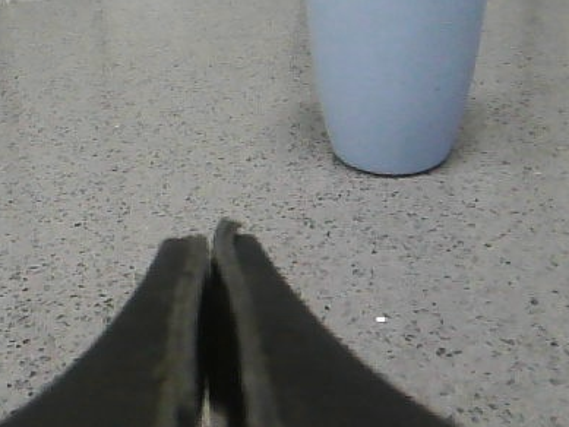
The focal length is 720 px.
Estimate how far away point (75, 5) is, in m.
0.650
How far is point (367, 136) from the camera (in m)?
0.310
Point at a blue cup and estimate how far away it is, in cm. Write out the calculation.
Pixel: (397, 40)
Edge pixels: (310, 41), (480, 41)
Span in the image = 480 - 310 = 170 px
Actual span ≈ 6.9 cm
Distance = focal length · actual span / span in the image = 720 · 6.9 / 170 = 29.2 cm
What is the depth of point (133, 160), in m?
0.352
